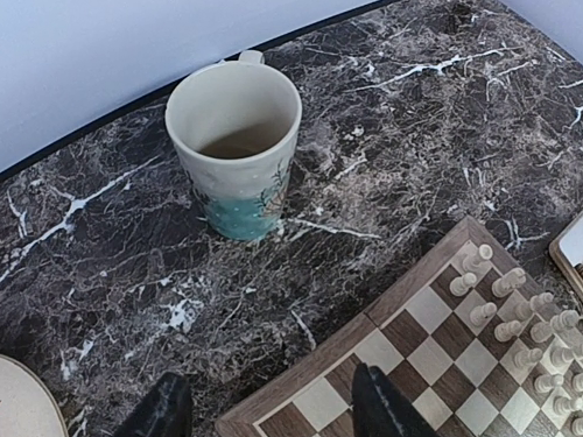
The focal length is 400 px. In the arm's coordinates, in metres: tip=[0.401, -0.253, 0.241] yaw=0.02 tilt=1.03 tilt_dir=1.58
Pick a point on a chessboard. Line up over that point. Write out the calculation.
Chessboard: pixel (461, 375)
Spot straight below the gripper: (271, 410)
Gap right in the image ≈ 0.149 m
Gap up in the image ≈ 0.011 m
Image right, in the arm's axes = (cos(yaw), sin(yaw)) = (cos(0.02), sin(0.02)) = (1.000, 0.020)
Image up, in the arm's axes = (-sin(yaw), cos(yaw)) = (-0.020, 1.000)
Move = gap right · image right + gap up · image up = 0.149 · (1.000, 0.020) + 0.011 · (-0.020, 1.000) = (0.149, 0.014) m
Target = tip + move = (0.401, -0.253) + (0.149, 0.014) = (0.550, -0.239) m
Length of the move = √(0.149² + 0.014²) = 0.150 m
Lined up to begin with (within 0.02 m)? 0.150 ≥ 0.02, so no
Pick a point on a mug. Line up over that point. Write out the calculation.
Mug: pixel (232, 117)
Spot straight below the gripper: (271, 410)
Gap right in the image ≈ -0.028 m
Gap up in the image ≈ 0.217 m
Image right, in the arm's axes = (cos(yaw), sin(yaw)) = (cos(0.02), sin(0.02)) = (1.000, 0.020)
Image up, in the arm's axes = (-sin(yaw), cos(yaw)) = (-0.020, 1.000)
Move = gap right · image right + gap up · image up = -0.028 · (1.000, 0.020) + 0.217 · (-0.020, 1.000) = (-0.032, 0.216) m
Target = tip + move = (0.401, -0.253) + (-0.032, 0.216) = (0.369, -0.037) m
Length of the move = √((-0.032)² + 0.216²) = 0.218 m
Lined up to begin with (within 0.02 m)? 0.218 ≥ 0.02, so no
